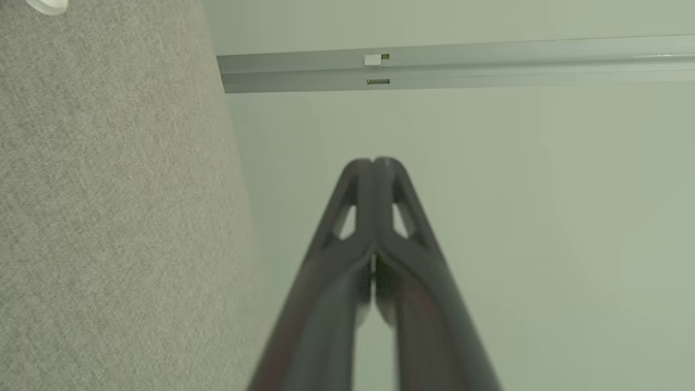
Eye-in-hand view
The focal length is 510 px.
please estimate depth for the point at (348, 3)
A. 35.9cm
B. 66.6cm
B. 66.6cm
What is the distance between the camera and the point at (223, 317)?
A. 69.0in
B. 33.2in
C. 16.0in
C. 16.0in
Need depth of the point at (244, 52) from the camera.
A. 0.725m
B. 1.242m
A. 0.725m
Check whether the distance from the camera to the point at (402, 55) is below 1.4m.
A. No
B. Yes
B. Yes
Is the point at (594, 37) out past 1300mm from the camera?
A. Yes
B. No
B. No
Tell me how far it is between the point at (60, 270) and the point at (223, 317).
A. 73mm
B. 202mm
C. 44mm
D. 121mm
B. 202mm
